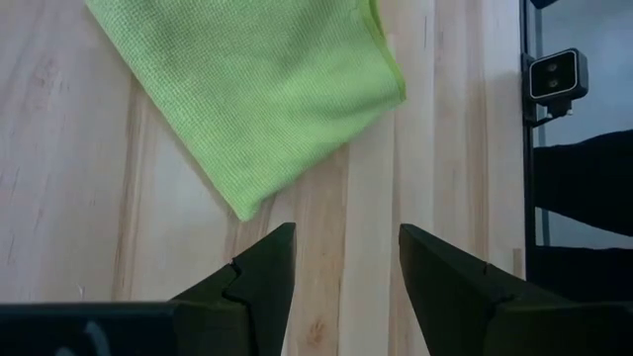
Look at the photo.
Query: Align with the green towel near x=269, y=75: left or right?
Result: Left
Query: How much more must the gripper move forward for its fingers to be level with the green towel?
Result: 12 centimetres
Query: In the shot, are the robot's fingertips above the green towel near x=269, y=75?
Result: No
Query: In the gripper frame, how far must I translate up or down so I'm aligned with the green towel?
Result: 5 centimetres up
